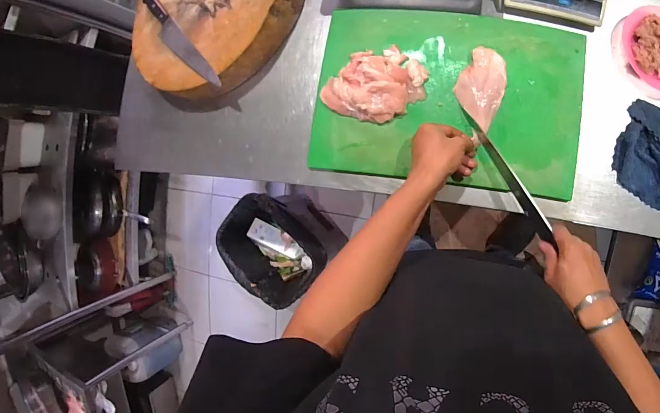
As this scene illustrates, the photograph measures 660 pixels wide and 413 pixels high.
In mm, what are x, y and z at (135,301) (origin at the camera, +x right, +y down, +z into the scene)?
(-929, 393, 1547)

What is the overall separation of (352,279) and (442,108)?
1.045 ft

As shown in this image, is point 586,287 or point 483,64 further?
point 483,64

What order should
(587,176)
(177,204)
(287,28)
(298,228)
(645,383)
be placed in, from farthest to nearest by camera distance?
(177,204)
(298,228)
(287,28)
(587,176)
(645,383)

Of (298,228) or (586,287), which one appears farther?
(298,228)

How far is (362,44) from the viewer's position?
603 millimetres

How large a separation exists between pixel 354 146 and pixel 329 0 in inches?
11.25

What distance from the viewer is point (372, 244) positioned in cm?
45.1

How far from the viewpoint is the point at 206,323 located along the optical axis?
172.6 centimetres

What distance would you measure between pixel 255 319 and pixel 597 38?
1.668 metres

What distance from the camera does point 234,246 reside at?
1242 mm

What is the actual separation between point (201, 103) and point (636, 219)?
82.5 centimetres

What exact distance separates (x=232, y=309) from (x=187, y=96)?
1.242m

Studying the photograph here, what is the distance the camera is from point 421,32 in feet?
1.880

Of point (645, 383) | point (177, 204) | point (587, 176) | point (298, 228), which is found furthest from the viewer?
point (177, 204)

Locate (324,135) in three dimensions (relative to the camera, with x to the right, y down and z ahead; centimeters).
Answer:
(-1.1, -11.9, 62.8)

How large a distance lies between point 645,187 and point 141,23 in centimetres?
101.2

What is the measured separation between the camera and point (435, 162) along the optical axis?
0.486 meters

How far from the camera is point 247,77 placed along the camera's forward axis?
26.50 inches

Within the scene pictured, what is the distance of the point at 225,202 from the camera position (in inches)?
66.63

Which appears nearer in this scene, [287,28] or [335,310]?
[335,310]

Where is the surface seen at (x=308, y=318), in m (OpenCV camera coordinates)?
(-0.028, 0.127, 0.421)

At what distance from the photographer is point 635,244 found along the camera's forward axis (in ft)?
3.224
